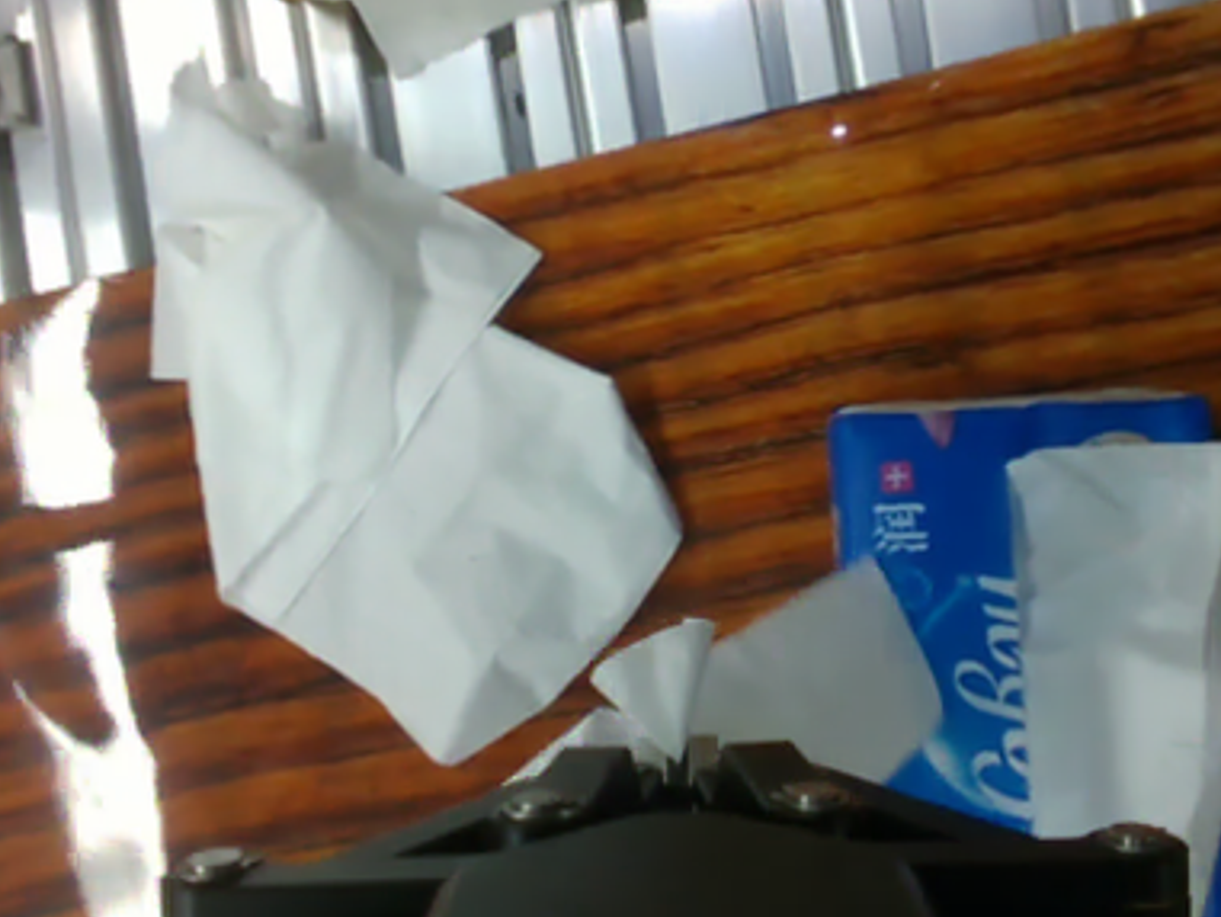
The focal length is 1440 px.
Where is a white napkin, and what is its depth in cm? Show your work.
Location: (431, 492)
Opposite edges: (158, 257), (628, 614)
Size in the image = √((628 − 158)² + (614 − 257)²) = 590 px
Actual size ≈ 17.2 cm
Distance = focal length × actual size / size in the image = 1440 × 17.2 / 590 = 42.0 cm
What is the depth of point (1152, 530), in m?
0.355
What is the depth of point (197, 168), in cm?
39.4
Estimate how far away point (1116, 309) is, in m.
0.405
